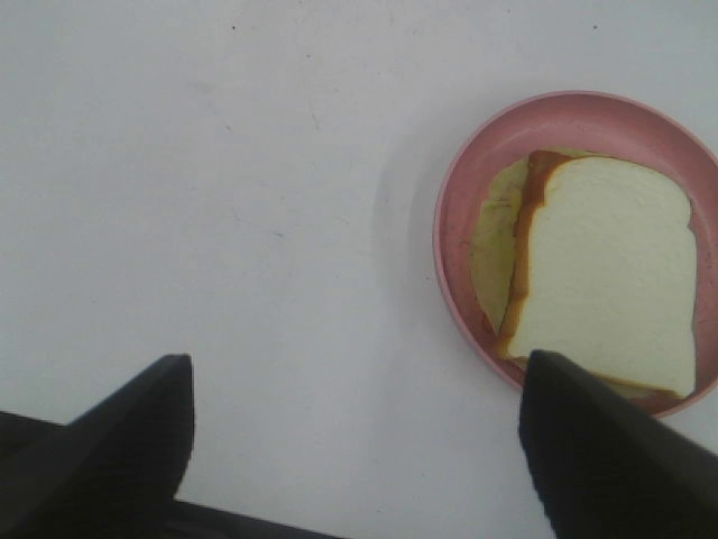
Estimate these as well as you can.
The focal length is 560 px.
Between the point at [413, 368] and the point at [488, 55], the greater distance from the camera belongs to the point at [488, 55].
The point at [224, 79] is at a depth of 378 mm.
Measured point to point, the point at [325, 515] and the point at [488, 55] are 319 mm apart.
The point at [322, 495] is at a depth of 320 mm.
